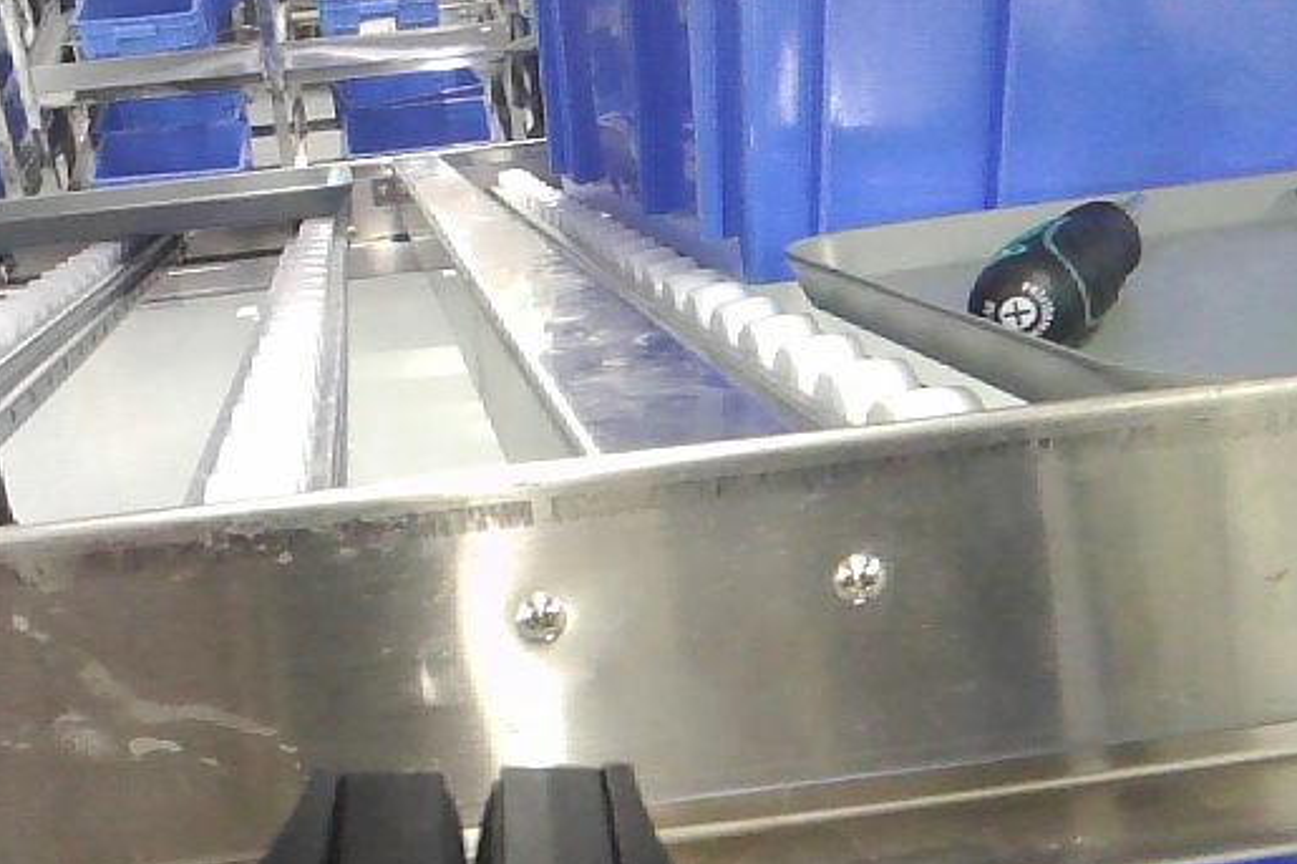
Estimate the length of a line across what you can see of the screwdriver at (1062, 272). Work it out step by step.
Actual size ≈ 2.9 cm
Edge pixels: (1024, 234), (1102, 313)
Apparent size = √((1102 − 1024)² + (313 − 234)²) = 111 px
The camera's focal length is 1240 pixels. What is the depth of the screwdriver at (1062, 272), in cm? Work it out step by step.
Distance = focal length × actual size ÷ apparent size = 1240 × 2.9 ÷ 111 = 32.4 cm
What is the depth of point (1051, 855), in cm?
23.6
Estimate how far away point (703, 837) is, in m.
0.237
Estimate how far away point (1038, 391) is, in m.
0.308
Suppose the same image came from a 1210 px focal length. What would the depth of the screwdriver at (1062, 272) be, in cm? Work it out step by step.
Distance = focal length × actual size ÷ apparent size = 1210 × 2.9 ÷ 111 = 31.6 cm
